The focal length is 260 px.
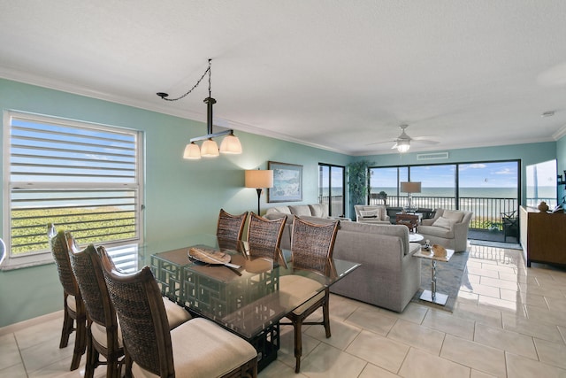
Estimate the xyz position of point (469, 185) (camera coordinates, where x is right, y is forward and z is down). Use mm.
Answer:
(4961, 6840, -94)

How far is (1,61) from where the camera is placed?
7.27 ft

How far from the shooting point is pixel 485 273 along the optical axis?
3.85m

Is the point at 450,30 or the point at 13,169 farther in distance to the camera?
the point at 13,169

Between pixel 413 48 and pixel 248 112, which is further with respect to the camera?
pixel 248 112

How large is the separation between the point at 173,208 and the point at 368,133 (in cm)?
391

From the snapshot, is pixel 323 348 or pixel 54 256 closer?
pixel 54 256

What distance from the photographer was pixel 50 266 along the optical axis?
8.73 ft

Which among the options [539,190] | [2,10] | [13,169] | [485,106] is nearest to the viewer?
[2,10]

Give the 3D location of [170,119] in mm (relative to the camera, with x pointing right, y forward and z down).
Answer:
(-1573, 3580, -962)

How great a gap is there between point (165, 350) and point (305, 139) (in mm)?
5299

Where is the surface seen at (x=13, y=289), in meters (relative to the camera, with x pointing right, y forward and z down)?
(-2.56, 2.44, 0.96)

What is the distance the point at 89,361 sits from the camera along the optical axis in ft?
5.20

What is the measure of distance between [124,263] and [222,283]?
1.13 meters

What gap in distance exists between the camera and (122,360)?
1.45 m

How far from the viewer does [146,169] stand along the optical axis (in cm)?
332

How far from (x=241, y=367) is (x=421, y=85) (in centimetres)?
301

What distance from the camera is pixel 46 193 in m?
2.67

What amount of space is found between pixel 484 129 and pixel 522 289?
2970mm

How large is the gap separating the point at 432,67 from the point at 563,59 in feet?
3.37

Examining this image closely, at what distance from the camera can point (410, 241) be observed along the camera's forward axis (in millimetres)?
4031

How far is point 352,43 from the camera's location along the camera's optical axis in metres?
1.96

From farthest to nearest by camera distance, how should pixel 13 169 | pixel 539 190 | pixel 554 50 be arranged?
pixel 539 190 > pixel 13 169 > pixel 554 50
